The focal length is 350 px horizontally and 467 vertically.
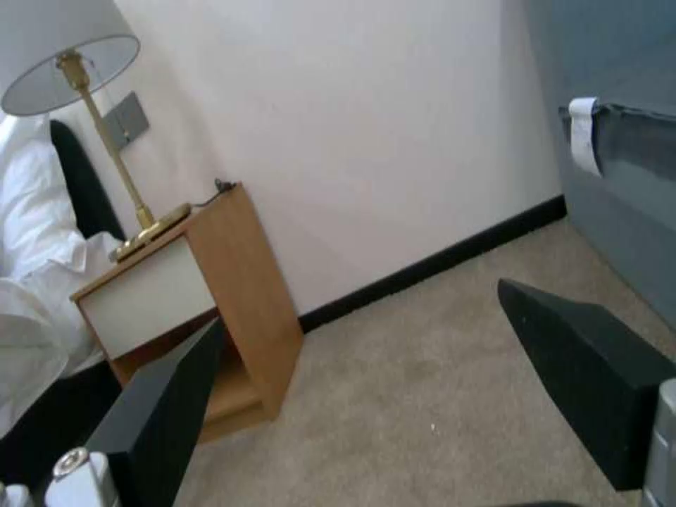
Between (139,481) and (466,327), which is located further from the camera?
(466,327)

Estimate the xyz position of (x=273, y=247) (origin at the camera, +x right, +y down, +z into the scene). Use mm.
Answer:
(-200, -5, 1096)

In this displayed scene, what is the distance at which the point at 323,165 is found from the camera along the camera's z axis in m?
0.99

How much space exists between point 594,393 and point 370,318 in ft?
3.09

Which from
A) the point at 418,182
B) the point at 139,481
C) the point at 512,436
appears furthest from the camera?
the point at 418,182

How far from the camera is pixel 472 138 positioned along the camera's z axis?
0.90 m

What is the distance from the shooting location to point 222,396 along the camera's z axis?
0.94 meters

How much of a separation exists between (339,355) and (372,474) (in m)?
0.35

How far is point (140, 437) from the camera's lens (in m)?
0.08

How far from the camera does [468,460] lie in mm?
540

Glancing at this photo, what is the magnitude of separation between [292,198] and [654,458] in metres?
1.00

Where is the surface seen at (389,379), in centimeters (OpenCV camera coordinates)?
(11.7, 21.9, 78.0)

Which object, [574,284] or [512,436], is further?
[574,284]

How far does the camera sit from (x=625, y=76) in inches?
20.32

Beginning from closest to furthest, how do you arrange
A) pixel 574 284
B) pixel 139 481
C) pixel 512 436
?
1. pixel 139 481
2. pixel 512 436
3. pixel 574 284

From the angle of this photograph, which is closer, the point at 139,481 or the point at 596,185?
the point at 139,481

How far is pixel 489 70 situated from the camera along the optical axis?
84.9 centimetres

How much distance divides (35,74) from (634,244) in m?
1.26

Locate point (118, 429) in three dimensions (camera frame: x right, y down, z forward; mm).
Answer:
(-51, 31, 80)

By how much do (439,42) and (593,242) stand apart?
1.615 feet

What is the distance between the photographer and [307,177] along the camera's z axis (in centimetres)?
101.3

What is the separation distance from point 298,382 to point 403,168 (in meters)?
0.53

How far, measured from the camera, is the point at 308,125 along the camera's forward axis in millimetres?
971
